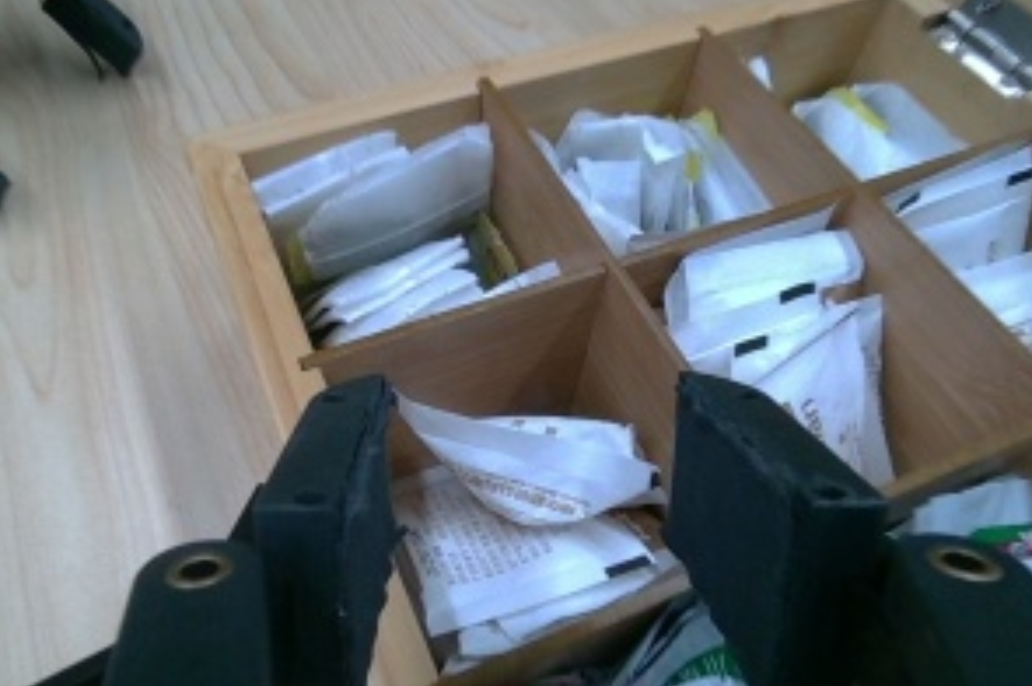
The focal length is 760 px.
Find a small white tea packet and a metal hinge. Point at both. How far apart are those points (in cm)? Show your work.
Small white tea packet: at (869, 120), depth: about 23.7 cm
Metal hinge: at (1012, 50), depth: about 21.8 cm
Offset in the image plane: about 3.4 cm
Depth offset = 23.7 - 21.8 = 1.9 cm
Total distance = sqrt(offset in the image plane^2 + depth offset^2) = sqrt(3.4^2 + 1.9^2) = 3.9 cm
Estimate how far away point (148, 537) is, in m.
0.213
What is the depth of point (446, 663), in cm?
14.8
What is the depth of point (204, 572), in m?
0.068
